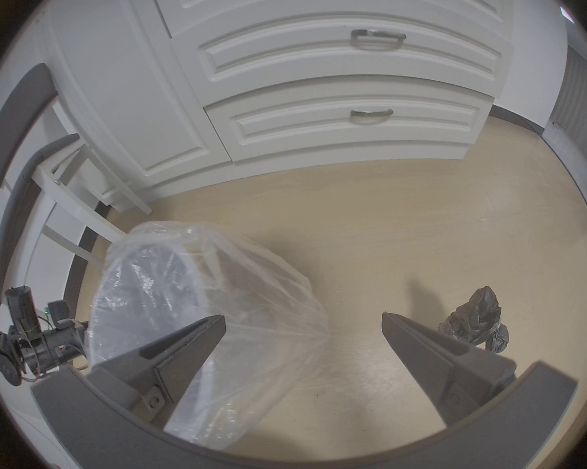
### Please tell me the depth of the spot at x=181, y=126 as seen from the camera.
about 360 mm

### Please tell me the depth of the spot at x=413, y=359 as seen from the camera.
about 57 mm

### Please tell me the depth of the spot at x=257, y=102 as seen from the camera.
about 328 mm

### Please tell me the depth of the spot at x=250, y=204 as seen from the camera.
about 492 mm

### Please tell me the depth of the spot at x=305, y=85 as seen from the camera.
about 295 mm

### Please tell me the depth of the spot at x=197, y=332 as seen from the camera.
about 65 mm

